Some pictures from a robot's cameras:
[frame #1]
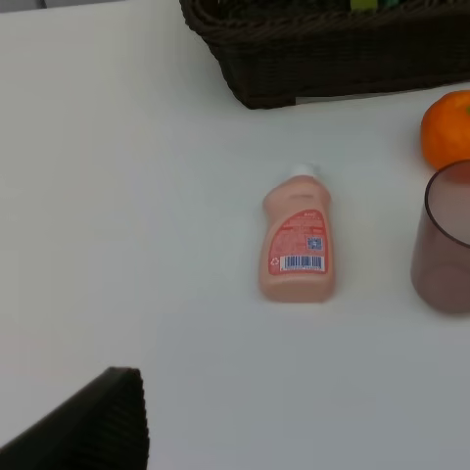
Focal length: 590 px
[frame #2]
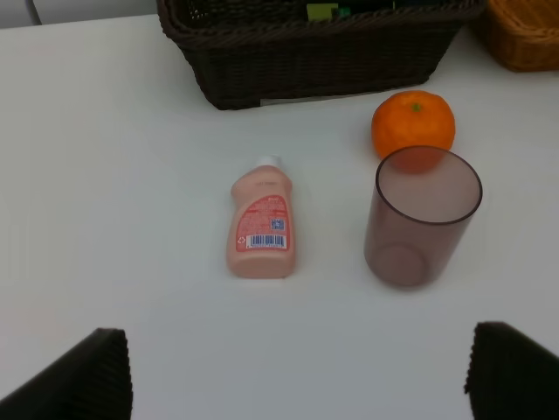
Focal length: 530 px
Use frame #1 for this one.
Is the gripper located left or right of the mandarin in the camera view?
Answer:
left
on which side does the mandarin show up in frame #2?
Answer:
right
